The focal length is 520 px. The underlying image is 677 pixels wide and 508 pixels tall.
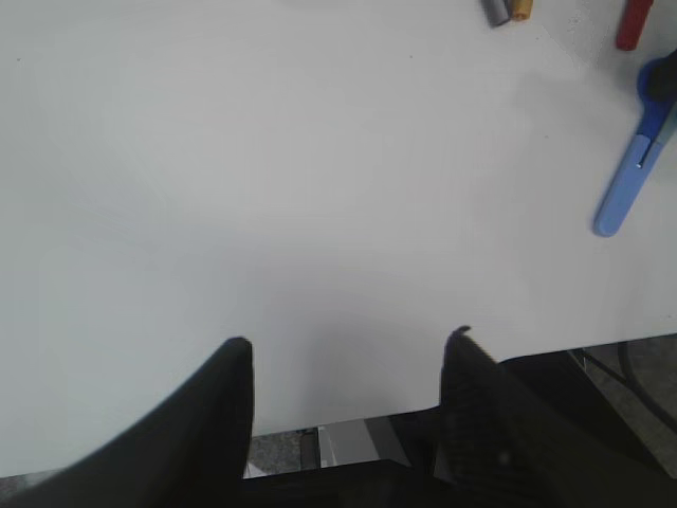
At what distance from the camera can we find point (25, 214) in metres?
0.299

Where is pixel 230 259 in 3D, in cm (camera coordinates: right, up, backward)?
(-6.6, -1.4, -31.5)

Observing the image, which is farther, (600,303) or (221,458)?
(600,303)

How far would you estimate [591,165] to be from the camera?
0.340m

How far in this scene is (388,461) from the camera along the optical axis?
341 millimetres

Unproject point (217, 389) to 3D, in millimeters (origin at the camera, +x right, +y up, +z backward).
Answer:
(-21, -27, -92)

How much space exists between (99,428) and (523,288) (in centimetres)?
27.5

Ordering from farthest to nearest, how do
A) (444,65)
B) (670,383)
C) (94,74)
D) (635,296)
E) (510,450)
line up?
(670,383) > (635,296) > (444,65) > (94,74) > (510,450)

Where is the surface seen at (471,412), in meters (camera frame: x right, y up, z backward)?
(0.025, -0.033, -0.098)

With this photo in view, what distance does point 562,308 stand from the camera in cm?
34.3

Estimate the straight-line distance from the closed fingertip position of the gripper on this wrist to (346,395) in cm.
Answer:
21.9

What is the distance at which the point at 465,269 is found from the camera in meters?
0.333

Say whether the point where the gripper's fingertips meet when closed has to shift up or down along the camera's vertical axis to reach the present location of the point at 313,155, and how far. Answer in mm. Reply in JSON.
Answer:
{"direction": "up", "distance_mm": 82}

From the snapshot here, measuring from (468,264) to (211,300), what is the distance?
16.2 cm

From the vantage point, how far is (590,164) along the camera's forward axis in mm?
340

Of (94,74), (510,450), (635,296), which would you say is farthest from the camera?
(635,296)

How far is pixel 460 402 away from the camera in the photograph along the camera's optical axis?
104mm

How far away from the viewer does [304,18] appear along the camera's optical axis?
311mm

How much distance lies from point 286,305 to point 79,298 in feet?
0.392

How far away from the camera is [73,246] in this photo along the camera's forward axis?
0.304 meters

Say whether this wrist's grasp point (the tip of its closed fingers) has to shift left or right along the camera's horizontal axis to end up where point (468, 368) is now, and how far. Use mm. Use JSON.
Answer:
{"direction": "right", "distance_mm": 23}

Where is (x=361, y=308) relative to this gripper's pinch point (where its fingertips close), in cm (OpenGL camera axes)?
(1.2, -1.3, -20.6)

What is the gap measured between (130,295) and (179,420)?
247 mm

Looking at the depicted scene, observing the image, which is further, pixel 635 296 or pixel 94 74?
pixel 635 296

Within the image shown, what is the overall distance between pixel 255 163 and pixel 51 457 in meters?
0.212

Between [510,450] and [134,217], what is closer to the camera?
[510,450]

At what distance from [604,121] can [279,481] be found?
30.8 centimetres
